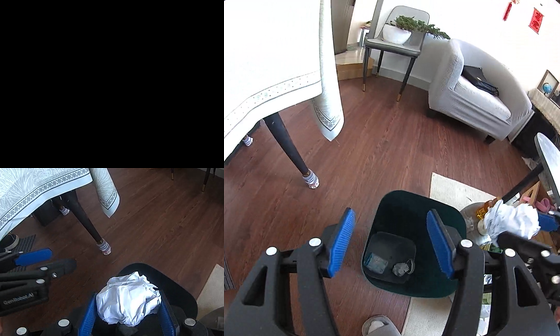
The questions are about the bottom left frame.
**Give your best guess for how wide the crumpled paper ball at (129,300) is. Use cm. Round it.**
5 cm

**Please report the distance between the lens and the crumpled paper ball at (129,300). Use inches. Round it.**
4 in

